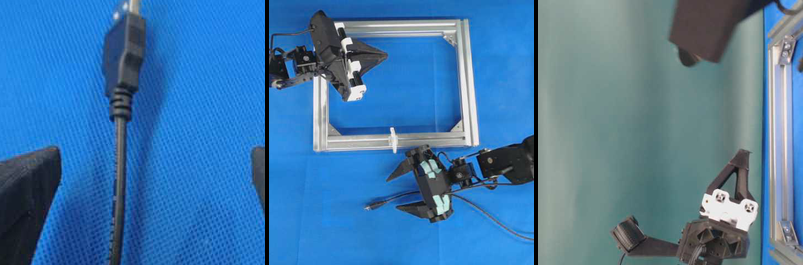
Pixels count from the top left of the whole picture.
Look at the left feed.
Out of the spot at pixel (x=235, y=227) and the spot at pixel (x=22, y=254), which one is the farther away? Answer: spot at pixel (x=235, y=227)
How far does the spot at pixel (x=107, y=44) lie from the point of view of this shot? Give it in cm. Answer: 19.5
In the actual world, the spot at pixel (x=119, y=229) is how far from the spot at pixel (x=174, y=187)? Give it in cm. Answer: 2.6
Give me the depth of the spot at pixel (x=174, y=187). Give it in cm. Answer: 17.8
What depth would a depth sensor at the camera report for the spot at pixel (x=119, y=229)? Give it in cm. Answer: 16.0
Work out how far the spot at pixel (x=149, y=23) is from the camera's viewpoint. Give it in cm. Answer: 20.6
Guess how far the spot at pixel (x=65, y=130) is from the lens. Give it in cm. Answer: 18.4
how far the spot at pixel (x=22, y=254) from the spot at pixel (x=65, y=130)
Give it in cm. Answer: 5.9
